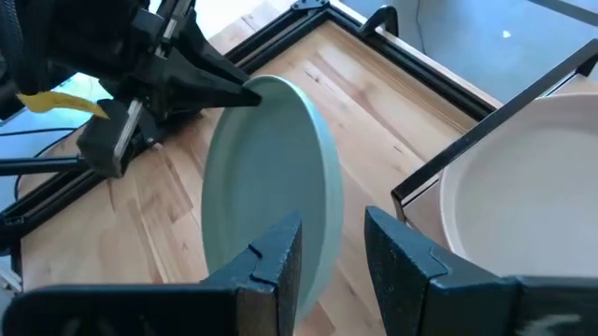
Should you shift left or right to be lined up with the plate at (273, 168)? left
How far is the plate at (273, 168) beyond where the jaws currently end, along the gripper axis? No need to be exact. 5 in
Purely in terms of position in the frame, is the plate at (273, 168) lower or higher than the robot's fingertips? higher
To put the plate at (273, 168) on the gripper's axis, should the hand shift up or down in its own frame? down
